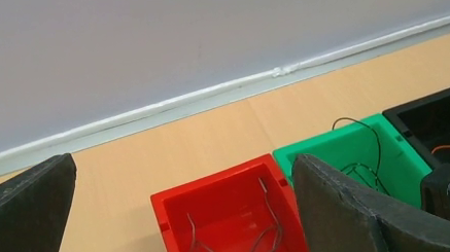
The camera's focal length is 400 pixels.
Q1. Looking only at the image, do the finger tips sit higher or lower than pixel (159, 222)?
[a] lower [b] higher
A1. b

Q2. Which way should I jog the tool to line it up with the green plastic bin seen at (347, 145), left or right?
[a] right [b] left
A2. a

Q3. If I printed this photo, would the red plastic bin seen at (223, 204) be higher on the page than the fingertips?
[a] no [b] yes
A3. a

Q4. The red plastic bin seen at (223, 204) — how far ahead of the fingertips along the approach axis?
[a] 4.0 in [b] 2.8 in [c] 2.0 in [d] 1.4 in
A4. a

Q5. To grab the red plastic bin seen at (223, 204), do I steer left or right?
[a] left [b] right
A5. b

